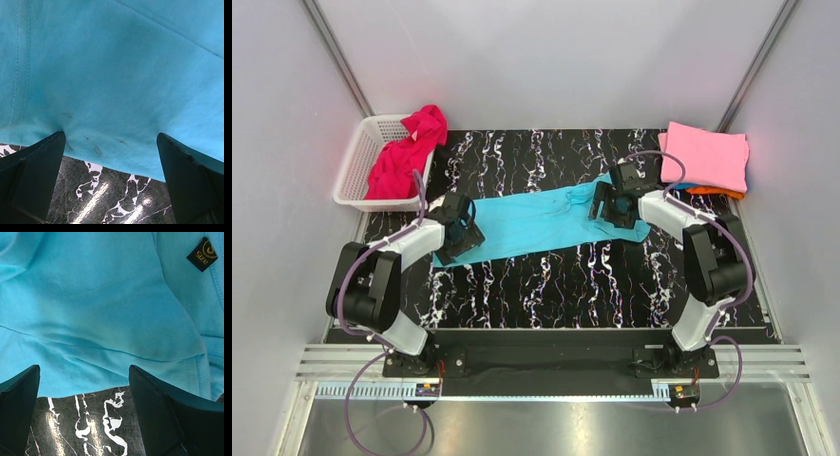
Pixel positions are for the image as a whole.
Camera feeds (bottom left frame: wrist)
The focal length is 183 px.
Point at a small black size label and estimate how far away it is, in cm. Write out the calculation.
Pixel: (201, 254)
Opposite edges: (196, 247), (212, 262)
Span in the image = sqrt((212 - 196)**2 + (262 - 247)**2) = 22 px
Physical span ~ 1.6 cm
Depth = focal length * physical span / span in the image = 183 * 1.6 / 22 = 13.3 cm
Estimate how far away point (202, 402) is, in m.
0.076
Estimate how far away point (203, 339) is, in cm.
15.4
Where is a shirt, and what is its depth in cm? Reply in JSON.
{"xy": [88, 316], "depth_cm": 16.5}
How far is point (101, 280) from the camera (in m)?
0.155
